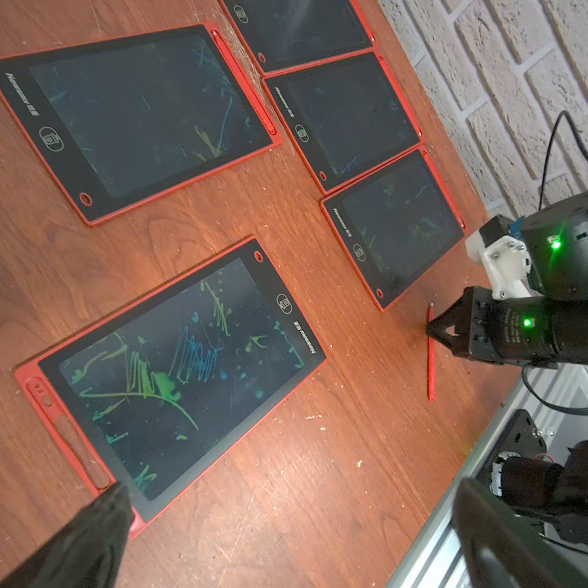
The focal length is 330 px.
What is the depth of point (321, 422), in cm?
33.1
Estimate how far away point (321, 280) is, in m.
0.36
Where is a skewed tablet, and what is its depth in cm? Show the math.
Position in the image: (396, 221)
Edges: (372, 175), (425, 271)
Size in pixels = √((425 − 372)² + (271 − 175)²) = 110 px
Physical size ≈ 13.5 cm
Depth = focal length × physical size ÷ size in pixels = 330 × 13.5 ÷ 110 = 40.5 cm
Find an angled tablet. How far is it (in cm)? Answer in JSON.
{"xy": [294, 33], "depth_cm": 40.8}
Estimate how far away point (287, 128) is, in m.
0.38
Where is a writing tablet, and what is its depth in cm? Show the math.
Position in the image: (137, 113)
Edges: (33, 146), (233, 58)
Size in pixels = √((233 − 33)² + (146 − 58)²) = 219 px
Physical size ≈ 21.5 cm
Depth = focal length × physical size ÷ size in pixels = 330 × 21.5 ÷ 219 = 32.4 cm
